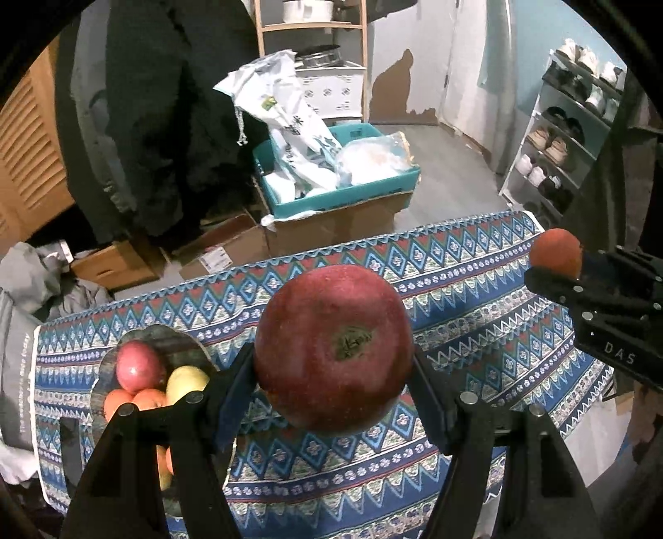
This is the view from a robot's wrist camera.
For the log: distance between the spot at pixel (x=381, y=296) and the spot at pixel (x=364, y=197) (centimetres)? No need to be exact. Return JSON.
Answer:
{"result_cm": 47}
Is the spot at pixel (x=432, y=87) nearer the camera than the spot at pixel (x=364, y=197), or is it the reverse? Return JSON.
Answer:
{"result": "spot at pixel (x=364, y=197)"}
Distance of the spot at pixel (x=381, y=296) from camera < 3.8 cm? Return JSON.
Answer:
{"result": false}
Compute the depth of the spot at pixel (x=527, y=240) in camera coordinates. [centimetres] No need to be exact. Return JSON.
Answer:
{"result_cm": 38}
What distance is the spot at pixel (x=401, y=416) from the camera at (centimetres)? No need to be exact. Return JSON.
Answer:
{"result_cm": 25}
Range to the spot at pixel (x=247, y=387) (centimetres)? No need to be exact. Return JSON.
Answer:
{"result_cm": 9}
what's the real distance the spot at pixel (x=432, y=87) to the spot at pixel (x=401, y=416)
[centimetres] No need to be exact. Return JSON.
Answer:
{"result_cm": 190}
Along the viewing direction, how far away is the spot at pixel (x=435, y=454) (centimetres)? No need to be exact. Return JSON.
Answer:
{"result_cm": 22}
